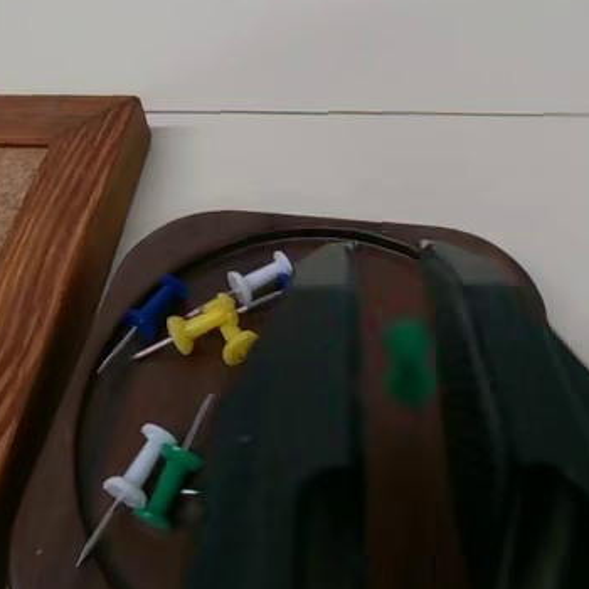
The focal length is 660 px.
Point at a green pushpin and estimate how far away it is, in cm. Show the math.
Position in the image: (180, 461)
Edge pixels: (148, 524), (213, 394)
Size in the image = √((213 - 148)² + (524 - 394)²) = 145 px
Real size ≈ 2.5 cm
Distance from the camera = focal length · real size / size in the image = 660 · 2.5 / 145 = 11.4 cm
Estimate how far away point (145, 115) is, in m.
0.195
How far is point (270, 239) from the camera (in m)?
0.153
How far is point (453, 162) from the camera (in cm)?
18.2
